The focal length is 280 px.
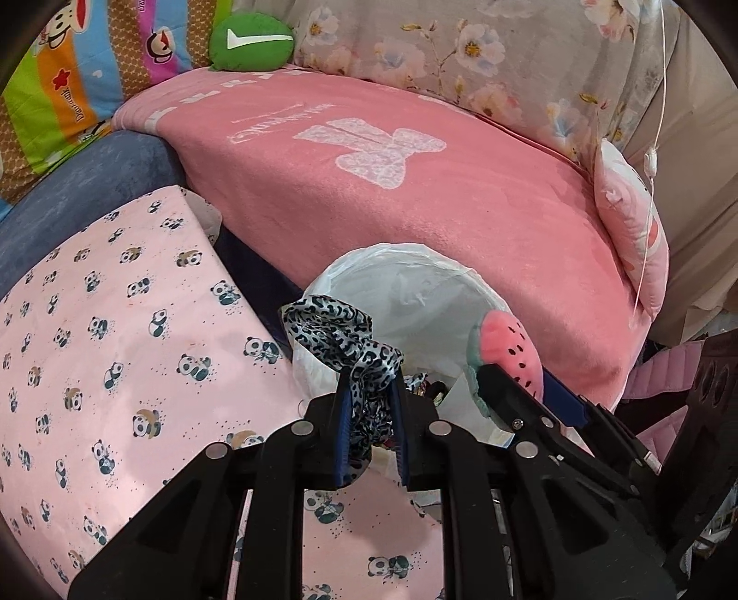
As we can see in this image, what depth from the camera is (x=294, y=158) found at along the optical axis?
1.256 feet

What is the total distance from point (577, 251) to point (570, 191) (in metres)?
0.270

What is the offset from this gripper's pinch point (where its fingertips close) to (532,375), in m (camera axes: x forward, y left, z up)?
(0.001, -0.087, -0.006)

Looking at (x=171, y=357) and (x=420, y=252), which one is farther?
(x=420, y=252)

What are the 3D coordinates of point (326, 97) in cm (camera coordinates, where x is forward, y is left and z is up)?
(59.5, 11.3, 52.4)

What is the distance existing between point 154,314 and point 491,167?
2.026 ft

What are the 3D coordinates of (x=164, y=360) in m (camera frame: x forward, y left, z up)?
(0.221, 0.201, -0.059)

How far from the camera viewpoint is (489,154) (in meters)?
0.541

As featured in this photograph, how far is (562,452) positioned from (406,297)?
0.323 m

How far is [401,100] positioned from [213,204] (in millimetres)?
585

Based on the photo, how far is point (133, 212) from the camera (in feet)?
1.058

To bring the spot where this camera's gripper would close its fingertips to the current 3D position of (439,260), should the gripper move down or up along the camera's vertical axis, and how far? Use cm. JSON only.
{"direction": "up", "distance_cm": 8.4}

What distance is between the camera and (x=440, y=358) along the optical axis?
43.8 centimetres

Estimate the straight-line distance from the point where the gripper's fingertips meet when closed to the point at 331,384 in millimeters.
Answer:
106

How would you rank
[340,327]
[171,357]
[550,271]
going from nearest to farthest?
[340,327], [171,357], [550,271]

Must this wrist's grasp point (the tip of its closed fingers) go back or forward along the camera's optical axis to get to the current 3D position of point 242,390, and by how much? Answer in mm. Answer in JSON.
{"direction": "forward", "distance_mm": 95}

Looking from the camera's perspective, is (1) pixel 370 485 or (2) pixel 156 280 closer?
(1) pixel 370 485

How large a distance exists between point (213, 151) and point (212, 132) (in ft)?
0.152

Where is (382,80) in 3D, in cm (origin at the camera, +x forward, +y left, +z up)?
(78.6, -4.5, 77.8)

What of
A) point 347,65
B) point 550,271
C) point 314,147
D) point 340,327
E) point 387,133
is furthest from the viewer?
point 347,65

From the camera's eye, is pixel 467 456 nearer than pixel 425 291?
Yes

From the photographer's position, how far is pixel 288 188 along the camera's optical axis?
395mm

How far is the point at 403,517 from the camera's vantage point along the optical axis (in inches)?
7.35

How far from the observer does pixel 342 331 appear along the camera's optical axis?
111mm

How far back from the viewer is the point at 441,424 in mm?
78

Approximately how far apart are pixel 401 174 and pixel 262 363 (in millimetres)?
331

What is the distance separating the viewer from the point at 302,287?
0.522 metres
